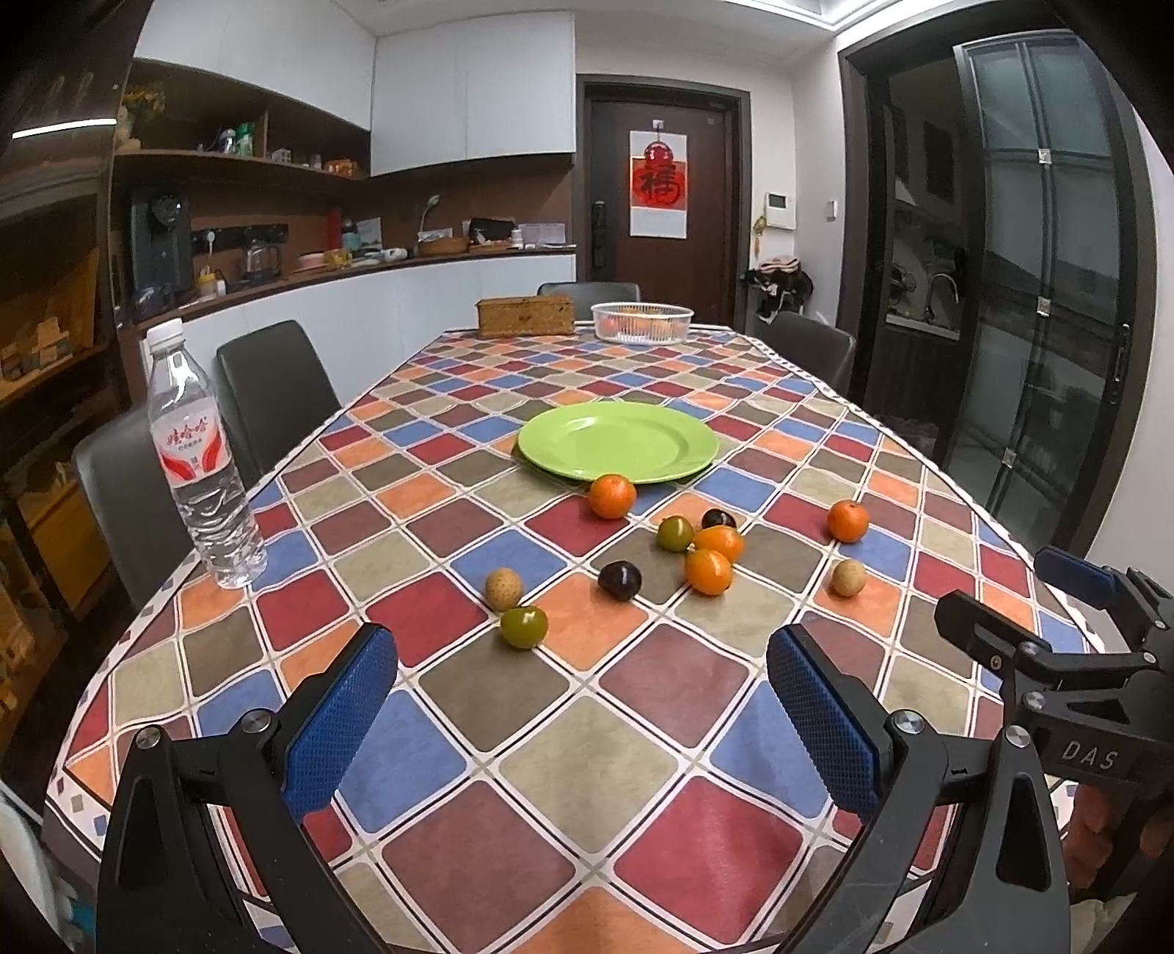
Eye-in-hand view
<question>Regarding the picture, is the wicker box seen at [532, 312] down or up from the tan round fruit seen at [850, 574]?</question>
<answer>up</answer>
<question>To place the tan round fruit seen at [850, 574] at the wicker box seen at [532, 312], which direction across the image would it travel, left or right?</question>
<answer>left</answer>
<question>From the wicker box seen at [532, 312], is the orange seen at [706, 571] down or up in the frame?</question>
<answer>down</answer>
<question>From what you can see, is the orange seen at [706, 571] too wide to fit between fingers opened to 7.8 cm?</question>
<answer>no</answer>
<question>Can you tell me if the lime-green plate seen at [642, 442] is right or left of the tan round fruit seen at [850, 574] in this shot?</question>
<answer>left</answer>
